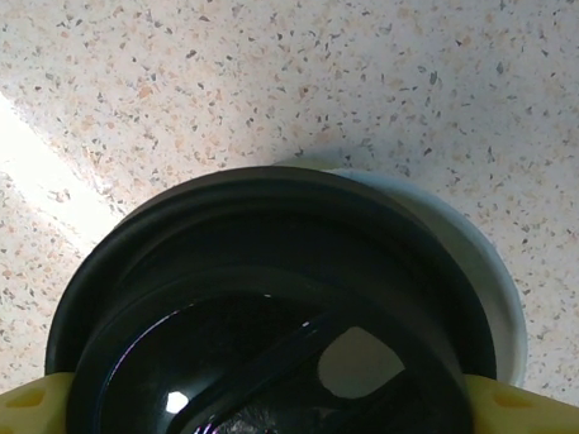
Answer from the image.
> What's the range from the camera to the spot at pixel (518, 104) (metres)? Leave out the unit.
0.205
> Is the spot at pixel (298, 138) or the spot at pixel (266, 205) the nearer one?
spot at pixel (266, 205)
> Range to the spot at pixel (425, 279) (metres)? Leave out the unit.
0.091
